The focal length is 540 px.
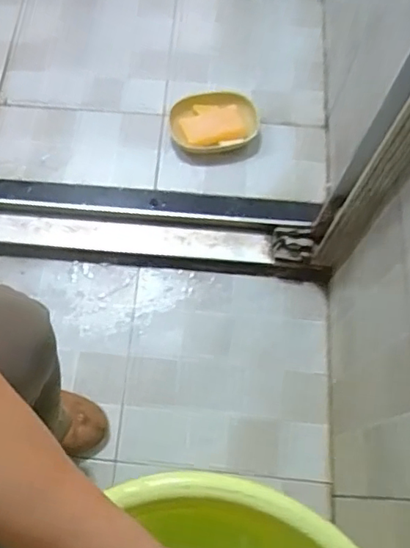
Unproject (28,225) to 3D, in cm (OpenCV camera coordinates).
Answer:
(-27.8, -7.7, 83.0)

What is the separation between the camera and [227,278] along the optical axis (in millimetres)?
841

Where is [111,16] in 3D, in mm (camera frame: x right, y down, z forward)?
(-197, -541, 1100)

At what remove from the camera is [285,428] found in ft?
2.547

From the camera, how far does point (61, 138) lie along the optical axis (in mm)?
907

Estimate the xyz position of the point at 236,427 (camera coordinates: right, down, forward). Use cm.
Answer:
(4.4, 21.9, 78.5)

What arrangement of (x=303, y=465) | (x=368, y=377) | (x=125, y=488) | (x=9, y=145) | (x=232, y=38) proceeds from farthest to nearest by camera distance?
(x=232, y=38) > (x=9, y=145) > (x=303, y=465) > (x=368, y=377) > (x=125, y=488)

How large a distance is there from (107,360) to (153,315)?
0.318 ft

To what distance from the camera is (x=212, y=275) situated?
84.1 cm

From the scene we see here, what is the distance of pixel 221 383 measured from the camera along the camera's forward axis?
79.6 centimetres

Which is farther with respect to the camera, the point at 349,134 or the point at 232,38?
the point at 232,38

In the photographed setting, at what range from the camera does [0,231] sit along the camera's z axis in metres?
0.827

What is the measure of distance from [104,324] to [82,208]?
0.185 meters

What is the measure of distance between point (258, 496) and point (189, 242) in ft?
1.522

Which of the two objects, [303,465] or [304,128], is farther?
[304,128]

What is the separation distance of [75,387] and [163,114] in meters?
0.479

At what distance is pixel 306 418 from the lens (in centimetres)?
77.7

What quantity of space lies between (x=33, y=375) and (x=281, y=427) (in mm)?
465

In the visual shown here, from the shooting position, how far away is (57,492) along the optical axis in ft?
1.097

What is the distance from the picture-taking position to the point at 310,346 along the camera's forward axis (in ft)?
2.665

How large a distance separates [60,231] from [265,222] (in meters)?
0.320

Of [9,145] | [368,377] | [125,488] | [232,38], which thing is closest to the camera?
[125,488]

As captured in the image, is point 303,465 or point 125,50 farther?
point 125,50
